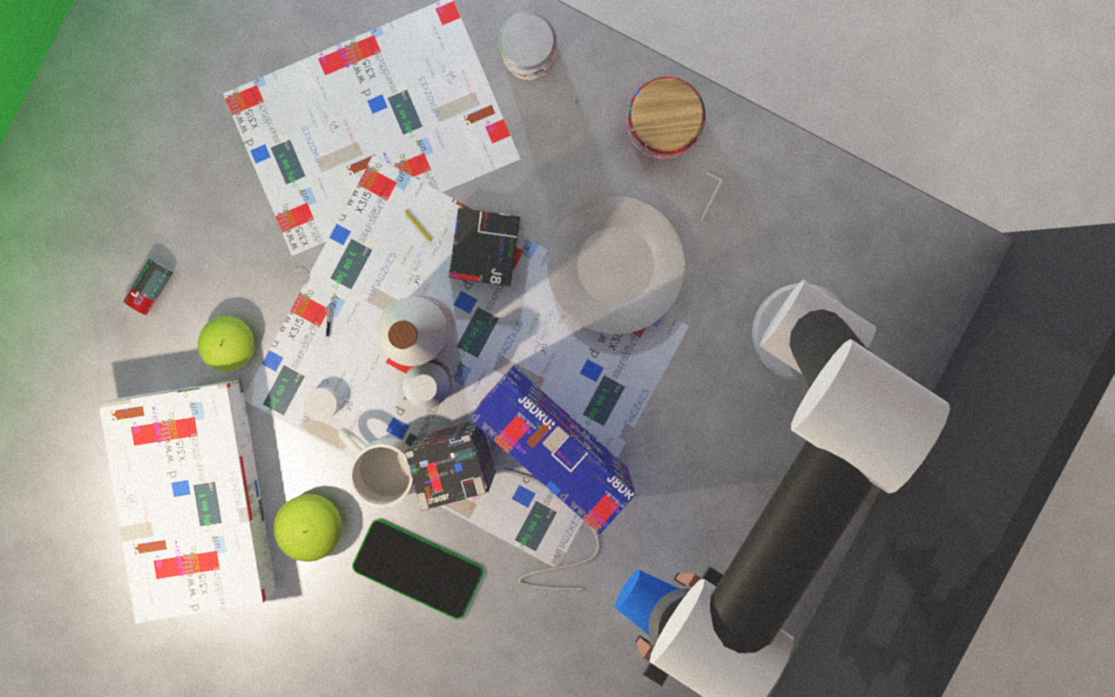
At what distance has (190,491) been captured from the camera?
86.78 inches

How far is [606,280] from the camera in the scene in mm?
2286

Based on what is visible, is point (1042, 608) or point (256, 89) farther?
point (1042, 608)

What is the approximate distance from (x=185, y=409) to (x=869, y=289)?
0.819 metres

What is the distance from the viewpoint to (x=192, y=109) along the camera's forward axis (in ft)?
7.499

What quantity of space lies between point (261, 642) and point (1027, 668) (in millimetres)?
1263

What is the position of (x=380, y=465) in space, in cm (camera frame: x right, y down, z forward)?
(-21.3, 14.1, 229.7)

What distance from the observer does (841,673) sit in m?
2.023

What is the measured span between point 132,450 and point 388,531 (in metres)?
0.318

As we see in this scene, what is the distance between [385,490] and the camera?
2298 millimetres

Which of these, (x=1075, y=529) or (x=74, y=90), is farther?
(x=1075, y=529)

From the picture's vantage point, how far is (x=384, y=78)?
2.282m

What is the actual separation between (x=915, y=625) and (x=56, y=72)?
47.34 inches

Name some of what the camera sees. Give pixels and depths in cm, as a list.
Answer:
- can (528, 45): 215.8 cm
- cylinder (321, 403): 226.7 cm

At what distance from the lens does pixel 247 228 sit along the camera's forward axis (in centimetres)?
229.1

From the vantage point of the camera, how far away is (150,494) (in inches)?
86.80

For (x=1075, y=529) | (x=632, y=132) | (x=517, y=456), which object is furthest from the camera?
(x=1075, y=529)

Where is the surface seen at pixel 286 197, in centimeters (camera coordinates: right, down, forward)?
(-32.5, -18.1, 228.9)
